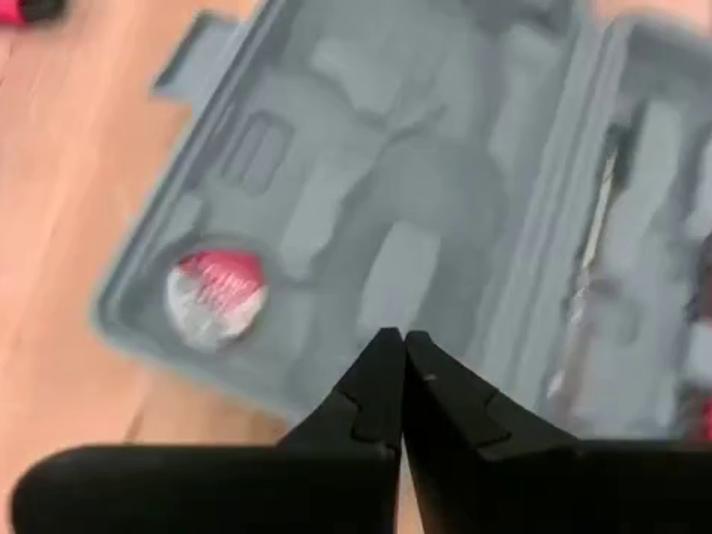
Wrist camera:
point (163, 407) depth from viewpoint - 163 millimeters
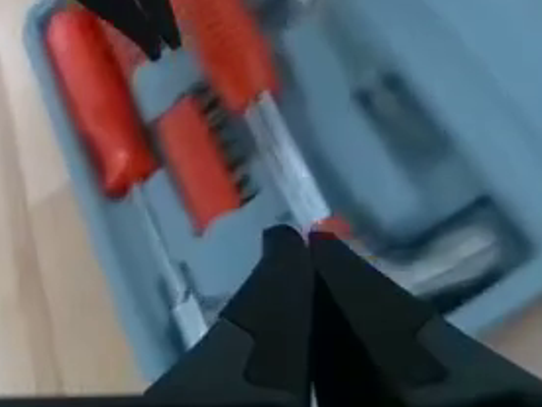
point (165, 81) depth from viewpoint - 231 millimeters
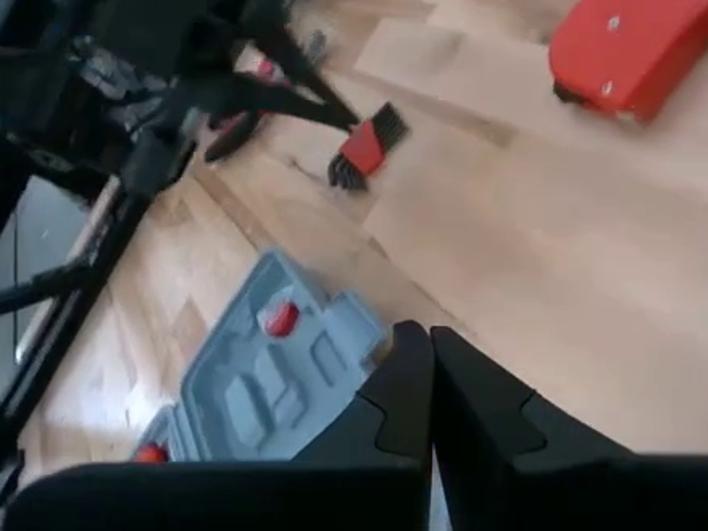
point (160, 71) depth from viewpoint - 238 millimeters
